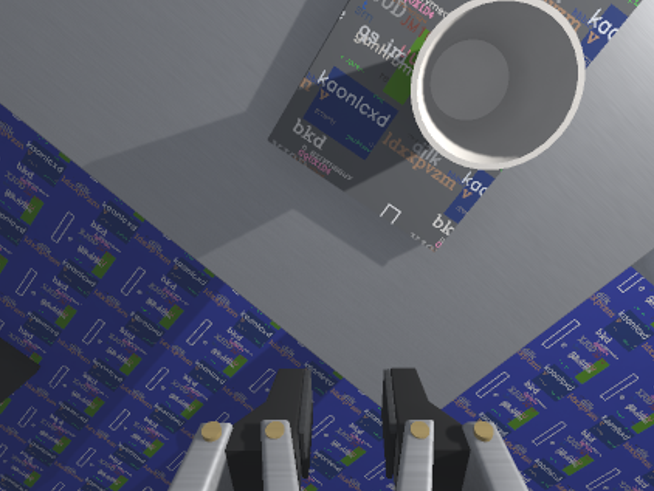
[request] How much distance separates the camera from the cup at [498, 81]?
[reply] about 27.2 cm
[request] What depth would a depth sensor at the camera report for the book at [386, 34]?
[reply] about 27.6 cm
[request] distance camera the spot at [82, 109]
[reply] about 34.4 cm
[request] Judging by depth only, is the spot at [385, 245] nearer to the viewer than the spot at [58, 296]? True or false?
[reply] true
